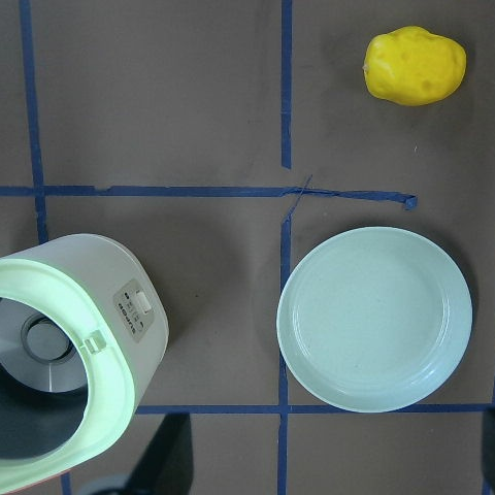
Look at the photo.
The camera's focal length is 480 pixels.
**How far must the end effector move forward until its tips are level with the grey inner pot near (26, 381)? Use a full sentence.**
The grey inner pot near (26, 381) lies ahead of the gripper tips, along the gripper axis, by 28.2 cm.

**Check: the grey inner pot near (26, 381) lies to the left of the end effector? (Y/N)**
Y

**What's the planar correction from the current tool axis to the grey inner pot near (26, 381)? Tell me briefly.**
Go 27.0 cm to the left and 10.1 cm down.

